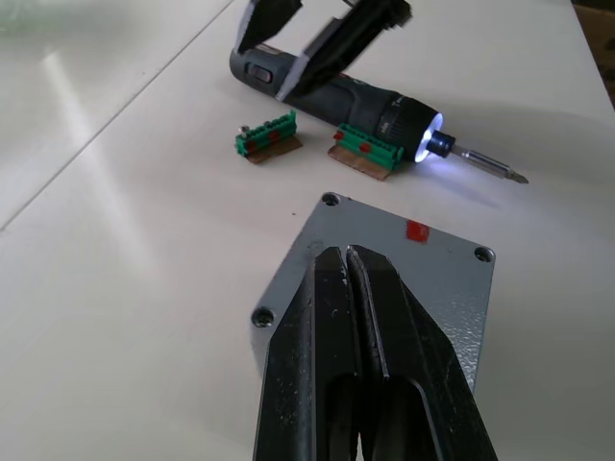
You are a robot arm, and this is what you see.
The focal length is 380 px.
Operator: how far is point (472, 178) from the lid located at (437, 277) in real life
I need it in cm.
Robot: Approximately 15.0 centimeters
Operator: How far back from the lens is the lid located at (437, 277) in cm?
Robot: Approximately 14.5 centimeters
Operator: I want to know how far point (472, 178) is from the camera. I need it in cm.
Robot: Approximately 26.8 centimeters
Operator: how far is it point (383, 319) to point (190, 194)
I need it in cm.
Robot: Approximately 20.3 centimeters
